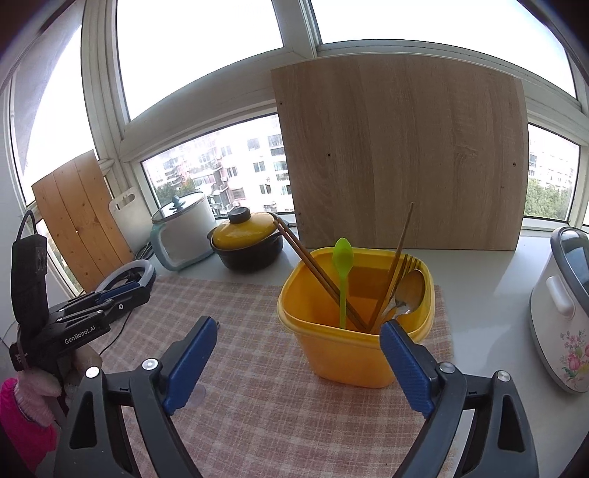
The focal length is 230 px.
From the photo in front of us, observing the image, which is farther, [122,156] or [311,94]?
[122,156]

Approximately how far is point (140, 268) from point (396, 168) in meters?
0.719

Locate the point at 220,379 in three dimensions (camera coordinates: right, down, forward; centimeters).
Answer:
(-11.3, 18.5, 28.6)

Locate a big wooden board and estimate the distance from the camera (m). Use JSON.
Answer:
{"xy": [401, 158], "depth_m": 0.365}

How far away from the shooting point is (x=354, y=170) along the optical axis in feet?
1.328

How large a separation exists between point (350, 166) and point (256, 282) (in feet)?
0.985

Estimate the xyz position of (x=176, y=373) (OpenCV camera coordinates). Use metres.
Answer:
(-0.045, 0.044, 0.068)

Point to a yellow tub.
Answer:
(353, 331)

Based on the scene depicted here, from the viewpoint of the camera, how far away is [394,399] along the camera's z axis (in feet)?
0.716

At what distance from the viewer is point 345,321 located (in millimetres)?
258

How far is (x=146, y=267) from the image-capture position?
54.8 centimetres

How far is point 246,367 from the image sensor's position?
0.299m

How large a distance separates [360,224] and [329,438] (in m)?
0.394

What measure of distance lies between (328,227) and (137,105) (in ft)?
2.441

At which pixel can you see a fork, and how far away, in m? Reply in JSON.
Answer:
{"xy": [409, 263], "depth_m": 0.219}

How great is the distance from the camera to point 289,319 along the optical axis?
7.52 inches

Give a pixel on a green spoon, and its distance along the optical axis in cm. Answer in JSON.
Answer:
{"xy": [342, 257], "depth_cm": 24.7}

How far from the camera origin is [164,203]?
2.462 ft

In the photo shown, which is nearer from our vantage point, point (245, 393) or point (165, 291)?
point (245, 393)

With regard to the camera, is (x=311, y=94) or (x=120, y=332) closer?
(x=311, y=94)

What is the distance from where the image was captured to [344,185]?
1.399ft

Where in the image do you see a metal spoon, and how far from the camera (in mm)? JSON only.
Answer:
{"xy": [409, 291], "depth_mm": 213}
